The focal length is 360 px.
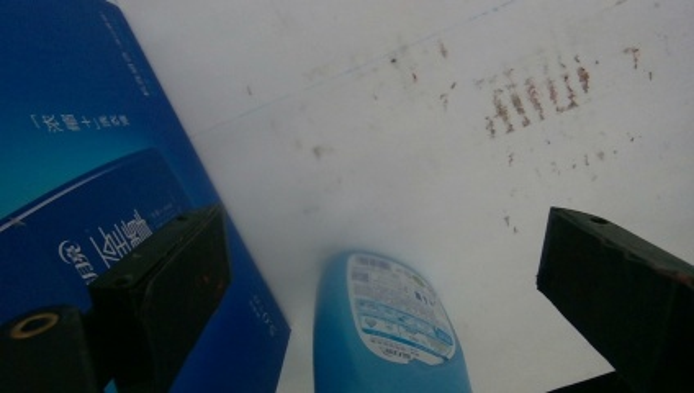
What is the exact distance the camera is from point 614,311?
0.238ft

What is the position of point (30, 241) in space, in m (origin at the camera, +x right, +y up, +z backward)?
(-0.094, -0.013, -0.104)

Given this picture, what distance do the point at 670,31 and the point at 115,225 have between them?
1.092ft

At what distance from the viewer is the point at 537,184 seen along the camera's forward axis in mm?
252

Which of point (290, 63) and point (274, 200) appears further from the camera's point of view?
point (274, 200)

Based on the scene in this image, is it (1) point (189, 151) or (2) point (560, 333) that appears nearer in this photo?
(1) point (189, 151)

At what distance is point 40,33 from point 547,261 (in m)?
0.200

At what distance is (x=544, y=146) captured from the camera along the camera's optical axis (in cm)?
24.5

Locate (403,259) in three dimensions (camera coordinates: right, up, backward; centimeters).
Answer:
(4.2, -4.6, -26.5)

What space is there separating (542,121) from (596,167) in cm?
5.5

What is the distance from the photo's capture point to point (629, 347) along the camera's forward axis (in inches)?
2.74

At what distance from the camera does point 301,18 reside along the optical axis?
8.60 inches

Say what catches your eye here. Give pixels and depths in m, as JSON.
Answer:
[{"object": "bottle", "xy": [388, 326], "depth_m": 0.181}]

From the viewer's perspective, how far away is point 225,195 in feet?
0.809

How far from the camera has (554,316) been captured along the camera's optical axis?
28.3 centimetres

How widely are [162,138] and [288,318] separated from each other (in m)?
0.159

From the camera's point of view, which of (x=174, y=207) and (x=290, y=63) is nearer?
(x=174, y=207)

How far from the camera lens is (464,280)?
0.272 meters
